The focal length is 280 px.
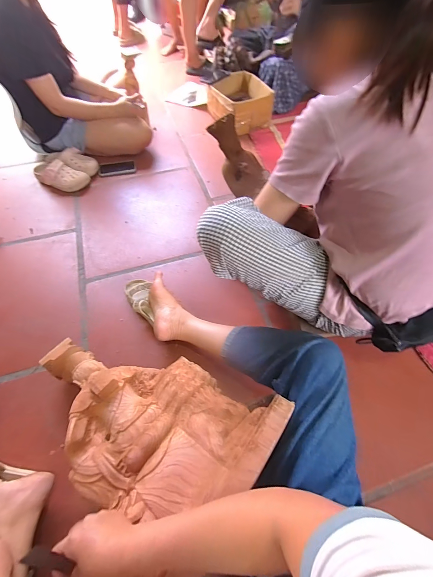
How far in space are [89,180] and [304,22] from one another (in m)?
0.967

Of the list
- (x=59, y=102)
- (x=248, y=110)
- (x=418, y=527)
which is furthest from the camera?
(x=248, y=110)

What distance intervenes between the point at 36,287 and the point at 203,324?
589 millimetres

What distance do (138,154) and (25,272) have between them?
727 mm

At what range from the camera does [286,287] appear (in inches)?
22.34

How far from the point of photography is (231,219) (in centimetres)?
49.3

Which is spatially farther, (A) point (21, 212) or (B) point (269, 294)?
(A) point (21, 212)

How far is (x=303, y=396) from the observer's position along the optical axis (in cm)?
48.8

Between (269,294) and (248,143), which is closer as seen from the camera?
(269,294)

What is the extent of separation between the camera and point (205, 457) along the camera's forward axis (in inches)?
17.80

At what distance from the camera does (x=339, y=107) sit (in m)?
0.419

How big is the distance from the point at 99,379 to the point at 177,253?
521 millimetres

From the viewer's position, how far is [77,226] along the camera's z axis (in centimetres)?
104.4

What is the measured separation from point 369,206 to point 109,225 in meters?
0.894

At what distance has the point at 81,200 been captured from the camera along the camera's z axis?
1.128 metres

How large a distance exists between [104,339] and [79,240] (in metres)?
0.422

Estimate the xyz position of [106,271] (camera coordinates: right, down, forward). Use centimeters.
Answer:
(-36.9, -5.8, 93.1)

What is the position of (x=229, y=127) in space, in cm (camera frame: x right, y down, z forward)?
(3.5, -45.1, 77.7)

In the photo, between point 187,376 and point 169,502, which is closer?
point 169,502

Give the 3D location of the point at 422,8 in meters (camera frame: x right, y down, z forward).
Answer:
(0.273, -0.372, 0.367)

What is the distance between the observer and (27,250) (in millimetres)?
979

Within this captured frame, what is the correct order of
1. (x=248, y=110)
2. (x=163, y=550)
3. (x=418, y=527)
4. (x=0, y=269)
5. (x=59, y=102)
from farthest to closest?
(x=248, y=110), (x=59, y=102), (x=0, y=269), (x=418, y=527), (x=163, y=550)

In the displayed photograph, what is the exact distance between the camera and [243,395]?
676 millimetres
